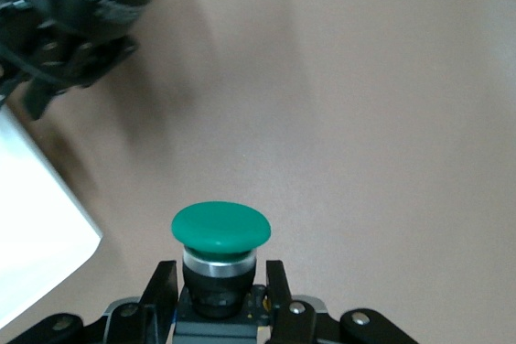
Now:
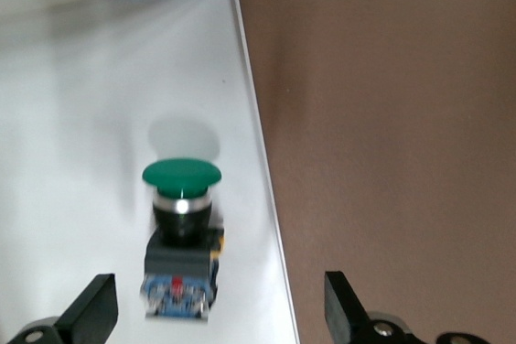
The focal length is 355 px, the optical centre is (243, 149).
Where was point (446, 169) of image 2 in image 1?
[183, 47]
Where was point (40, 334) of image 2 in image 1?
on the gripper
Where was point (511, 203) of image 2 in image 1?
[241, 53]
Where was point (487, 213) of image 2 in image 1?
[228, 68]
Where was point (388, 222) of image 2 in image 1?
[162, 103]
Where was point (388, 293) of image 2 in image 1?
[188, 156]
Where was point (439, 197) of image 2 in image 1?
[188, 69]
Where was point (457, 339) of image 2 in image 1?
on the gripper
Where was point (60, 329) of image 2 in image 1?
on the gripper
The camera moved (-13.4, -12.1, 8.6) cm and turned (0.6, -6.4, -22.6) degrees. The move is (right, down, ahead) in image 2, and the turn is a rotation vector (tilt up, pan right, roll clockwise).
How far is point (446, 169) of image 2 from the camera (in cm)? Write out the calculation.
In image 1: (183, 47)
Lens distortion: small
Without the rotation = (183, 47) rotated by (-0.6, 6.4, 22.6) degrees = (265, 44)
Parallax in x = 265 - 446 = -181 px
Pixels from centre = 265 - 243 = 22 px
Depth = (focal length · move right - pixels from centre · move ahead) / parallax = (355 · (-13.4) - 22 · 8.6) / (-181) = (-4757 - 189.2) / (-181) = -4946.2 / (-181) = 27.3 cm
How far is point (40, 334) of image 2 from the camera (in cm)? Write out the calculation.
In image 1: it moves with the camera, so can't triangulate
Depth by eye ≈ 10.4 cm
